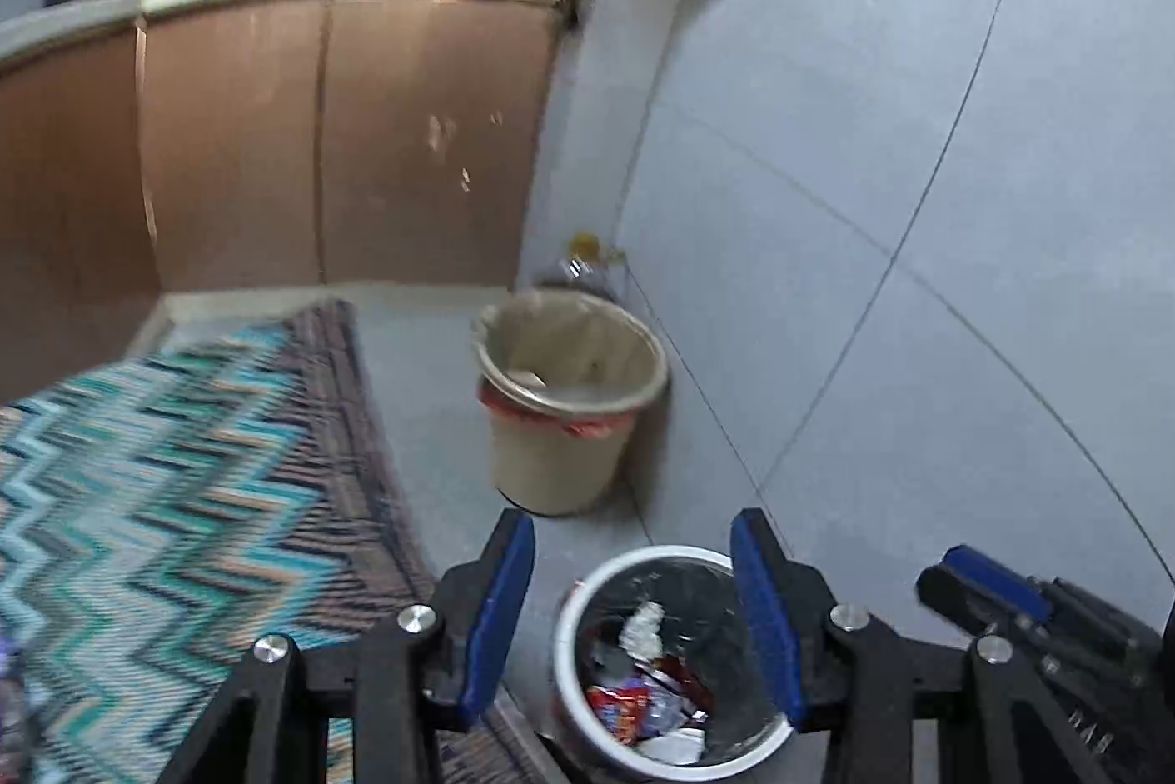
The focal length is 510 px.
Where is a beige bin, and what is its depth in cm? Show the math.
Location: (573, 368)
Edges: (565, 290), (586, 507)
Size in pixels = sqrt((586 - 565)**2 + (507 - 290)**2) = 218 px
True size ~ 35.5 cm
Depth = focal length * true size / size in pixels = 510 * 35.5 / 218 = 83.1 cm
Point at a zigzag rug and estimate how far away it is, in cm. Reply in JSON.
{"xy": [258, 530], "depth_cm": 20.7}
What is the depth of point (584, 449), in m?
0.707
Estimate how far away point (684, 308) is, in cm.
71.6
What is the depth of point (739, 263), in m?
0.585
